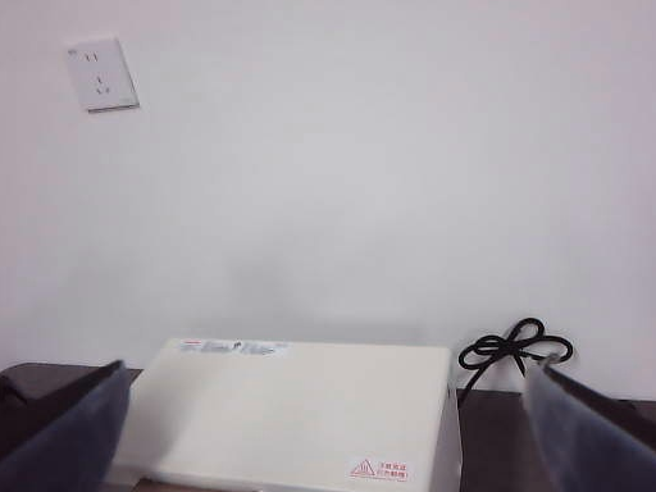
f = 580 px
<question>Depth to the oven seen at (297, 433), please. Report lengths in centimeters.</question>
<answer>approximately 55.7 centimeters</answer>
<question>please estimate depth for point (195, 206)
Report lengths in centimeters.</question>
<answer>approximately 86.1 centimeters</answer>
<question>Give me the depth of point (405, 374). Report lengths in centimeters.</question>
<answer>approximately 60.9 centimeters</answer>
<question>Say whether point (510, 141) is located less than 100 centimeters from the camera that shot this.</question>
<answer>yes</answer>
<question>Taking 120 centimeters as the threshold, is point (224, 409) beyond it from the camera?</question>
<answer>no</answer>
